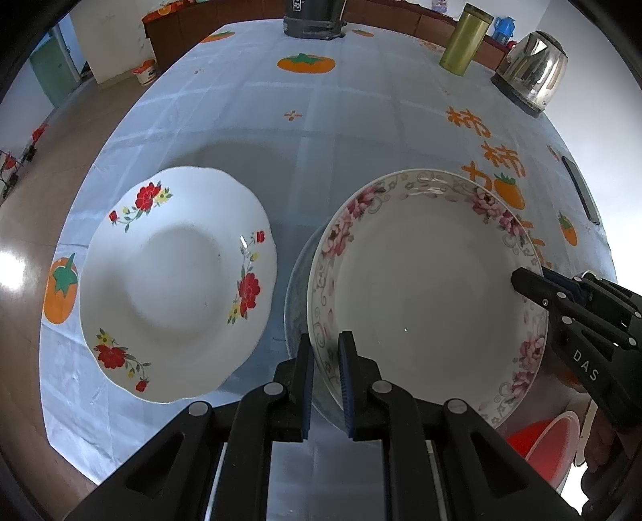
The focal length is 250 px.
When you look at this picture and think about how far things are from the camera, which would you say is nearer, the spot at pixel (506, 394) or the spot at pixel (238, 455)?
Options: the spot at pixel (238, 455) | the spot at pixel (506, 394)
the spot at pixel (238, 455)
Which one is more distant from the lens: the spot at pixel (294, 157) or the spot at pixel (189, 359)?
Options: the spot at pixel (294, 157) | the spot at pixel (189, 359)
the spot at pixel (294, 157)
What distance is the pink-flowered plate at (425, 281) from the camera at?
Options: 0.7 inches | 3.0 inches | 1.5 inches | 6.0 inches
6.0 inches
